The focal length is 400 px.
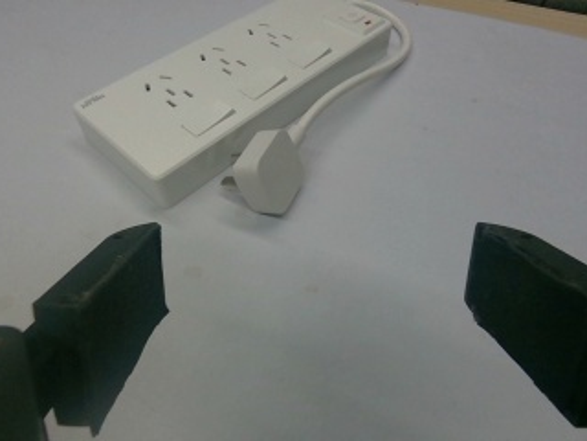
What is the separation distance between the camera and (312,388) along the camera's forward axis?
0.542 ft

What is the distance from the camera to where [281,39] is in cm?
27.4

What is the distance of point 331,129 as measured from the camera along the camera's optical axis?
0.849 ft

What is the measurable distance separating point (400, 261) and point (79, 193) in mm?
180

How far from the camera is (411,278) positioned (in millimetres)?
198

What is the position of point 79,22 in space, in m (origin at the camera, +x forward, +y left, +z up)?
(0.329, 0.182, 0.168)

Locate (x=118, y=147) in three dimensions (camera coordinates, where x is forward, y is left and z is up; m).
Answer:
(0.211, 0.095, 0.039)

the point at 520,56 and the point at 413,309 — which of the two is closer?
the point at 413,309

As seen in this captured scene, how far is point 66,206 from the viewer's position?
8.46 inches

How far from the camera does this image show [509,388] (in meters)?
0.169

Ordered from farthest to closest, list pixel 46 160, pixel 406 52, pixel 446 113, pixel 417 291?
pixel 406 52 → pixel 446 113 → pixel 46 160 → pixel 417 291

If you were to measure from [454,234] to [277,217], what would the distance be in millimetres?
94

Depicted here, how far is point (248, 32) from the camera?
0.916ft

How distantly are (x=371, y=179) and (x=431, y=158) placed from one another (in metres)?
0.042

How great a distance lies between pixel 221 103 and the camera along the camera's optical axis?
0.229 meters

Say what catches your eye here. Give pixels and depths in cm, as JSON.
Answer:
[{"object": "plug", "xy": [272, 171], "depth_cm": 19.9}]

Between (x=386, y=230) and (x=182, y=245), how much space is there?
107 mm

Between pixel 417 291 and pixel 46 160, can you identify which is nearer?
pixel 417 291
